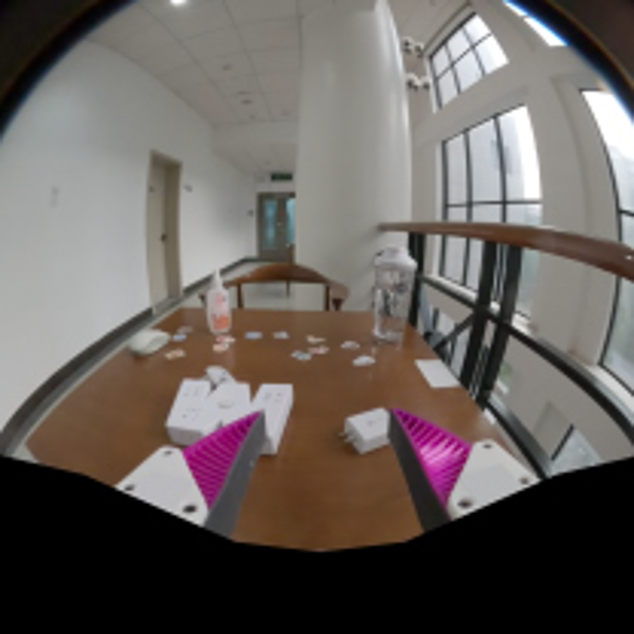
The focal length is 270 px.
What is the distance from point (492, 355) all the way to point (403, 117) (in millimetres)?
1792

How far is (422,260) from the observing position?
1.053m

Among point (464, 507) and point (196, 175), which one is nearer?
point (464, 507)

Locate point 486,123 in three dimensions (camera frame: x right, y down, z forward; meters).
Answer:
(3.291, -3.745, 3.251)

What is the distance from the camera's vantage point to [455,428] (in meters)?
0.306

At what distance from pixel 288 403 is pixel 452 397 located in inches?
10.15

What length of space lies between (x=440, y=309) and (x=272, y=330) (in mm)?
5017

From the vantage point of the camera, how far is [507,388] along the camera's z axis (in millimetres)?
2680

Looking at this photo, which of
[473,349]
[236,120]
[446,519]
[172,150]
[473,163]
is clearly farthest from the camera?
[473,163]

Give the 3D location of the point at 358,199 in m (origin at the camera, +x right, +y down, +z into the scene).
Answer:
(0.248, -0.710, 1.496)

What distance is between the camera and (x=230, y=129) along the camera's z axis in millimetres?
3981

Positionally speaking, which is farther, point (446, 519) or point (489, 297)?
point (489, 297)

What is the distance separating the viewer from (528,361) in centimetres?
239.6

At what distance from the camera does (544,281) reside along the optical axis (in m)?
2.615

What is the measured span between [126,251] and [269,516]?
120.05 inches

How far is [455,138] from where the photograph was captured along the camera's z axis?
4490 millimetres

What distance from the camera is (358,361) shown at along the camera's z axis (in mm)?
504

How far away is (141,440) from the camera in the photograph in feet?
0.844

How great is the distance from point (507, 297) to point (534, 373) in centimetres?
281.7

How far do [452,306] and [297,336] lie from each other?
4.722 meters

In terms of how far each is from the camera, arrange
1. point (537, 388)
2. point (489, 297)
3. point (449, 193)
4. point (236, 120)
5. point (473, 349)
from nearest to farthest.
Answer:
point (489, 297), point (473, 349), point (537, 388), point (236, 120), point (449, 193)

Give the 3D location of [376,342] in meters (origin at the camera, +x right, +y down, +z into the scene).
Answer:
(0.132, 0.058, 0.584)

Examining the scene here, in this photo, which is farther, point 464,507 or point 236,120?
point 236,120
